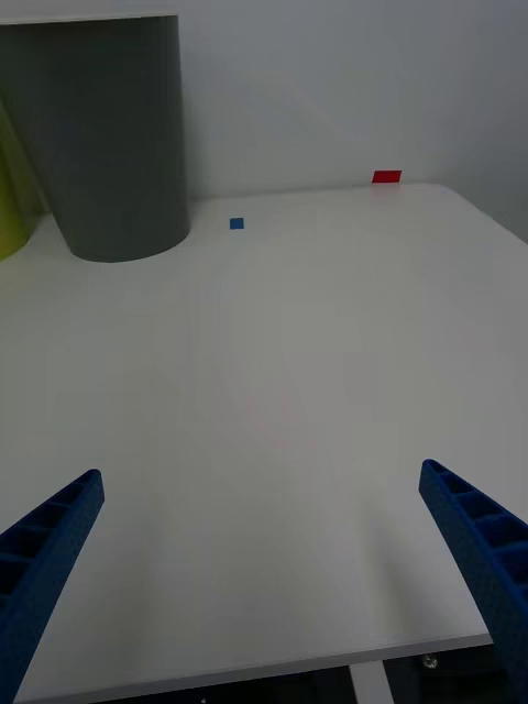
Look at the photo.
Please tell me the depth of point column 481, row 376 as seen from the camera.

31.7 centimeters.

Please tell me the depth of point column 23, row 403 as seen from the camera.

32.2 centimeters.

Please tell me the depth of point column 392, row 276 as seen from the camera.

44.4 centimeters.

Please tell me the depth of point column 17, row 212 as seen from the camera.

54.5 centimeters.

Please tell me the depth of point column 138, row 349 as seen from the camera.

37.0 centimeters.

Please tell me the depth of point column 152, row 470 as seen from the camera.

26.9 centimeters.

